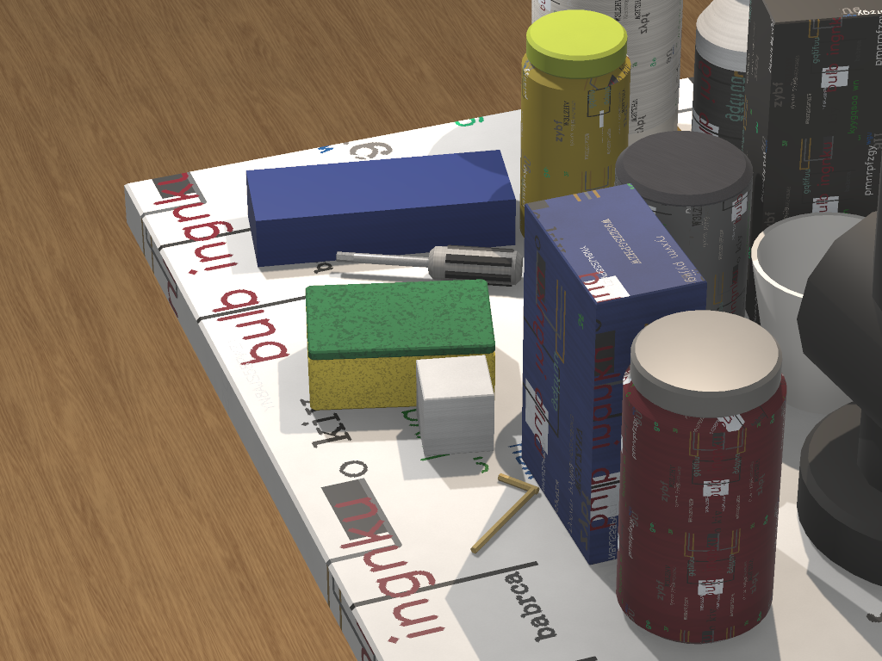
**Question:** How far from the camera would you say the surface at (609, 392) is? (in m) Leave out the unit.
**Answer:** 1.59

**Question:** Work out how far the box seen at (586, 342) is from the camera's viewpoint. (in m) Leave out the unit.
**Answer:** 1.58

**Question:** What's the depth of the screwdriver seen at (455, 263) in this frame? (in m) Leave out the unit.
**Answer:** 1.85

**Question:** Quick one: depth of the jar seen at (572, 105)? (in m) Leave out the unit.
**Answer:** 1.82

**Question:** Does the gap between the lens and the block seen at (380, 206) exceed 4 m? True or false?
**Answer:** False.

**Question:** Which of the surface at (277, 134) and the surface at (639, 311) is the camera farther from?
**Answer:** surface at (277, 134)

